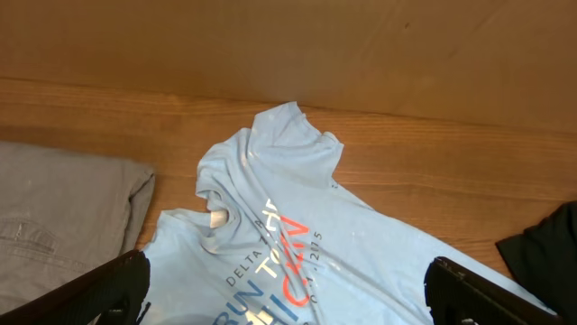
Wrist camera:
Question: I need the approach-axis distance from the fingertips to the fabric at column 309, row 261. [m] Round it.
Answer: 0.30 metres

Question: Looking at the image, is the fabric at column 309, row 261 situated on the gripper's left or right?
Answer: right

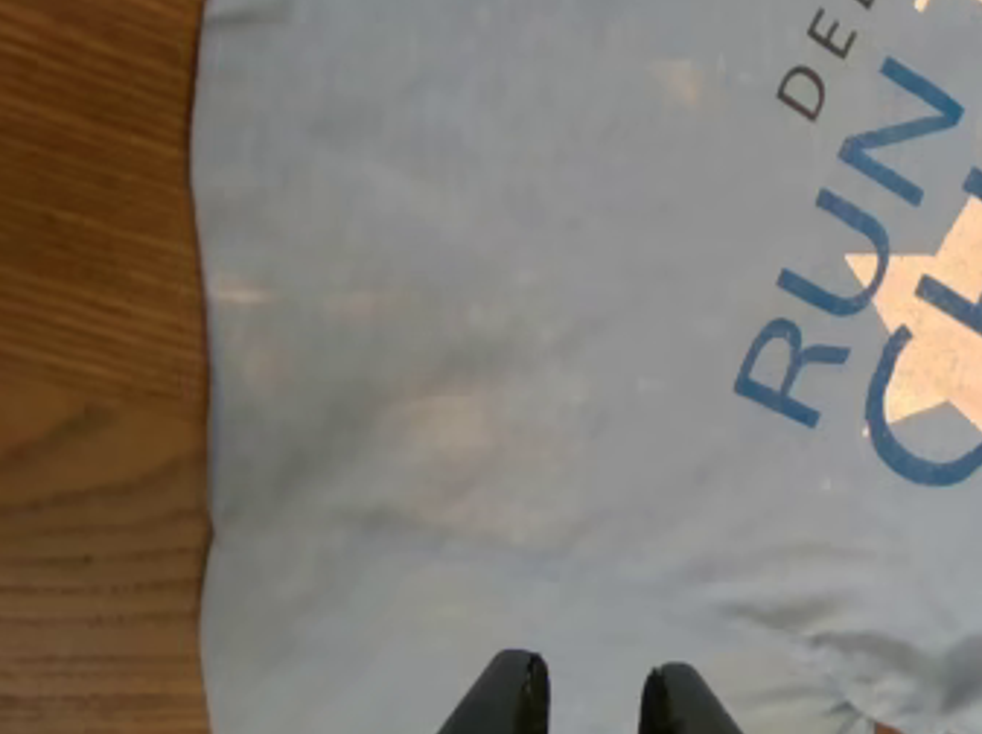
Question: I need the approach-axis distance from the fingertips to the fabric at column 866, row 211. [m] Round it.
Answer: 0.20 metres

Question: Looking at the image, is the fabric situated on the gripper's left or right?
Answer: right

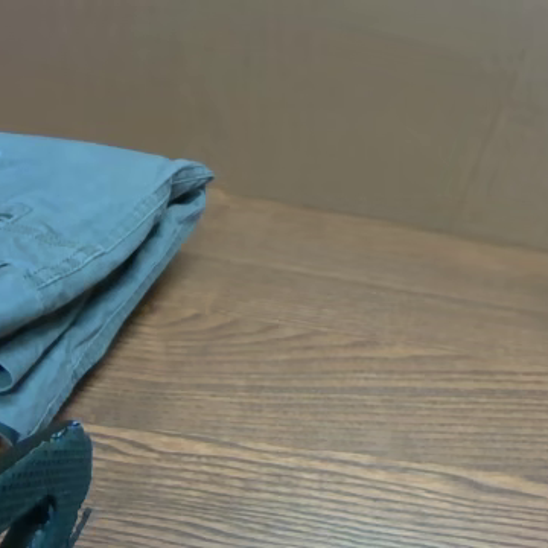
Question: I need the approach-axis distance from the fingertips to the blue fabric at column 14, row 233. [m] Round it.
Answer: 0.19 metres

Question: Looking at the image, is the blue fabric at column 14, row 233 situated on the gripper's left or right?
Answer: left

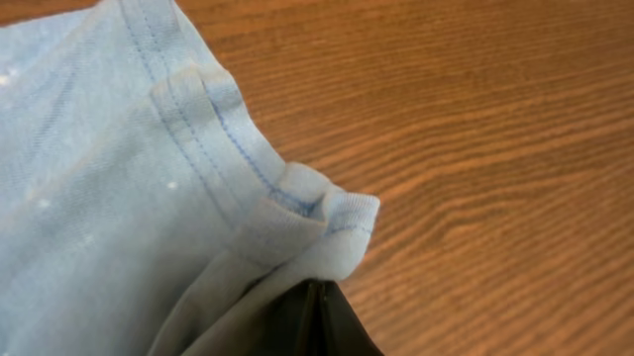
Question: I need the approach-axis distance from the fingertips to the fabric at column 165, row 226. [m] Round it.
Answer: 0.01 metres

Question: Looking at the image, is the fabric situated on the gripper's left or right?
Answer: left

